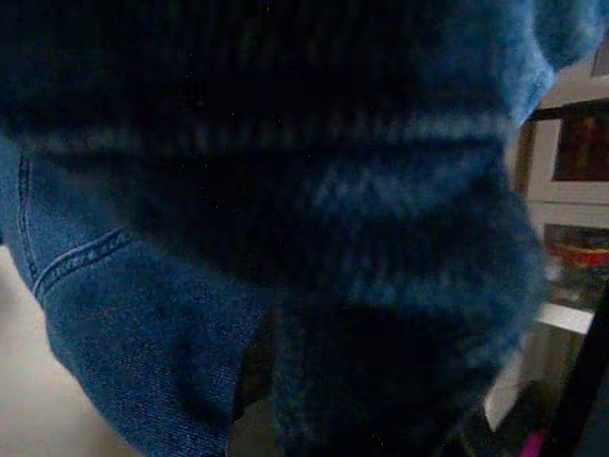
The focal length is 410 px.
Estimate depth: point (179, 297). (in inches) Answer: Its depth is about 4.0 inches.
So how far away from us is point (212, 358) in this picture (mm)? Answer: About 99 millimetres.
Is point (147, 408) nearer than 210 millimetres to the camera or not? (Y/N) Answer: Y
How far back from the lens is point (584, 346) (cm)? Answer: Looks like 12.8 centimetres.
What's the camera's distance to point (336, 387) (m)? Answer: Depth: 0.056 metres.
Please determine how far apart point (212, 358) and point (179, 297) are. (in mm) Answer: Around 17 millimetres, point to point.
